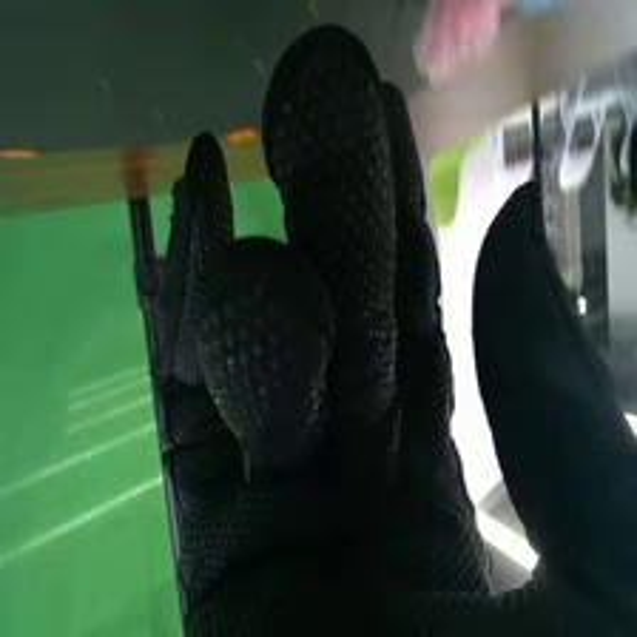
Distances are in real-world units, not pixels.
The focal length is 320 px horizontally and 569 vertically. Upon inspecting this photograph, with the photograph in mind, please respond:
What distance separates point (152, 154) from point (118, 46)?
0.110 m

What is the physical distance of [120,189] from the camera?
319 millimetres

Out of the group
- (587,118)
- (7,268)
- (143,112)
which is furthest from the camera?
(587,118)

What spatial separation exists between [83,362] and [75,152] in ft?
3.236

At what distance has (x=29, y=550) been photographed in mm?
957

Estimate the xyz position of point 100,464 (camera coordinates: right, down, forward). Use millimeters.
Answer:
(-716, 271, 1033)

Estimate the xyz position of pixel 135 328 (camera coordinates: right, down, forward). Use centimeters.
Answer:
(-62.6, 2.2, 107.0)

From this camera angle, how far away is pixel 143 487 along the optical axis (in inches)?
42.64

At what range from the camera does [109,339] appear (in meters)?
1.042

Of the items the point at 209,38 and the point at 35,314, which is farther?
the point at 35,314

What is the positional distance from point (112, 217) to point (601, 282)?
4889 millimetres

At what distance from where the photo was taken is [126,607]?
107.1 cm

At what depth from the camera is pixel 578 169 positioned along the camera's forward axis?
2724 mm

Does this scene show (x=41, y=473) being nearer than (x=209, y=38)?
No

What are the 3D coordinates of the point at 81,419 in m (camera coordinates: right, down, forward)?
(-0.763, 0.184, 1.009)

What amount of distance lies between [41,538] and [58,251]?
19.48 inches

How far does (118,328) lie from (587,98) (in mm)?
3523

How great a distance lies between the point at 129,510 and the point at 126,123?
108.4 centimetres

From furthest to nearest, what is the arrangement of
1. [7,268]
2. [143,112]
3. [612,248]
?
[612,248] → [7,268] → [143,112]

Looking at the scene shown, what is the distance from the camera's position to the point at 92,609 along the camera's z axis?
3.385 feet

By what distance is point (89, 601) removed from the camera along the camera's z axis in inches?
40.49

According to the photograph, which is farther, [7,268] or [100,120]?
[7,268]

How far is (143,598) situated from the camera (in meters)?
1.091
